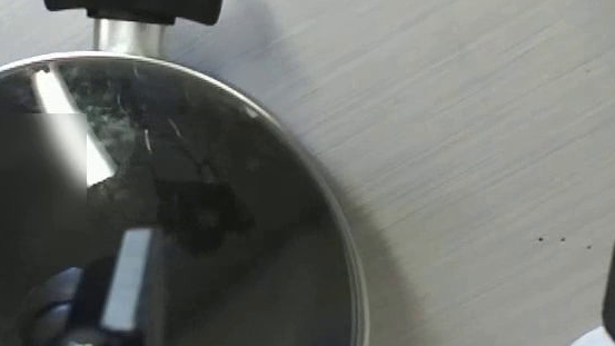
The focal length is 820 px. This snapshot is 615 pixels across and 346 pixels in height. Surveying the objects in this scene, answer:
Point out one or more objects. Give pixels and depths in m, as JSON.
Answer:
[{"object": "lid", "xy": [228, 213], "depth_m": 0.367}]

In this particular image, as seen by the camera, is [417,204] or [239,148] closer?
[239,148]

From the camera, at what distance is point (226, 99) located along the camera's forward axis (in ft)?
1.164

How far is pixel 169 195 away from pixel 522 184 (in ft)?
0.701

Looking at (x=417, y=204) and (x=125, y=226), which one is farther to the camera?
(x=417, y=204)

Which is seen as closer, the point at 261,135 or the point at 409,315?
the point at 261,135

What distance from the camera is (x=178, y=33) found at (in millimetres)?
460

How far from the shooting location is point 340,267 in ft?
1.205

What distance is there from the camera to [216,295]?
371mm

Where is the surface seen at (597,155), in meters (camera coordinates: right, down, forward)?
(0.161, -0.010, 0.474)

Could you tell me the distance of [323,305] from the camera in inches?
14.59

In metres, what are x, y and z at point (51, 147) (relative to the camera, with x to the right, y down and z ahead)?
(-0.116, -0.012, 0.360)

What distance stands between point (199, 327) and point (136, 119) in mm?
100

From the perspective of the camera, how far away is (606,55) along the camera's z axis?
0.465m

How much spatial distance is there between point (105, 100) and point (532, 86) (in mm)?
241

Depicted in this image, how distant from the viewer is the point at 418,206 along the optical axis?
1.564 feet

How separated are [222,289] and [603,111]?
9.48 inches

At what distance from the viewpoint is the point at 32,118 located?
358 millimetres
